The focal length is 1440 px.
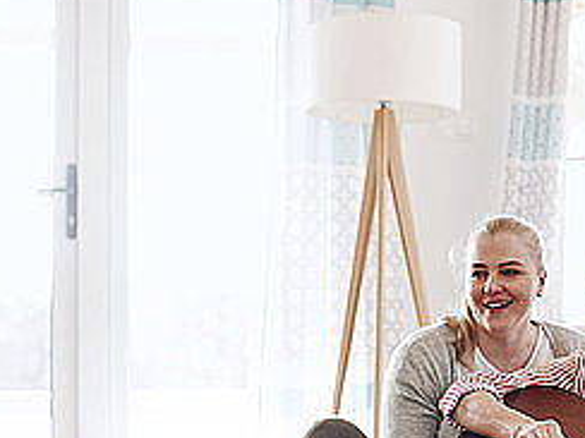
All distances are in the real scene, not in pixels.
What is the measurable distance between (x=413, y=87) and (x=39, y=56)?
1.55 metres

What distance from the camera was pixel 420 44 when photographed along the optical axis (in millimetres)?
3826

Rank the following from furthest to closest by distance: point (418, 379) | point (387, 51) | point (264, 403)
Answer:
point (264, 403), point (387, 51), point (418, 379)

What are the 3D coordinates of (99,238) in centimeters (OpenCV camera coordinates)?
(-63, 6, 477)

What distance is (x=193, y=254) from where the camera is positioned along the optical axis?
4.87m

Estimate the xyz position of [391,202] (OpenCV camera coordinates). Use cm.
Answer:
(31, -5, 449)

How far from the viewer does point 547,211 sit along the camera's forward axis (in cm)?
466

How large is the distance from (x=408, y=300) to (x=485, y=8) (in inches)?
41.6

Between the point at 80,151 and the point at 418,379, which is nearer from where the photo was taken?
the point at 418,379

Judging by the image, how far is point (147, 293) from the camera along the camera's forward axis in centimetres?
484

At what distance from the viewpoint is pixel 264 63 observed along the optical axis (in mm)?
4954

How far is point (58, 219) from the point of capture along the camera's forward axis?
15.7ft

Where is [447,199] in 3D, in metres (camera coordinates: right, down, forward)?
(0.52, -0.06, 4.81)

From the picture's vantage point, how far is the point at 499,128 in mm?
4862

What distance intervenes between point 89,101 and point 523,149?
1.43 metres

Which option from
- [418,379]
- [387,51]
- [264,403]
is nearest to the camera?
[418,379]

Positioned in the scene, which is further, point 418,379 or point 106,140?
point 106,140

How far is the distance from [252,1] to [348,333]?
1440 millimetres

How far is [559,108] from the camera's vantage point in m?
4.71

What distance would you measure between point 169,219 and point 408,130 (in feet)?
2.81

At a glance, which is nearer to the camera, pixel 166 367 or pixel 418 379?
pixel 418 379

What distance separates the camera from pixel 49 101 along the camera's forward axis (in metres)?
4.84

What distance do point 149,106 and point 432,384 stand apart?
2295 mm
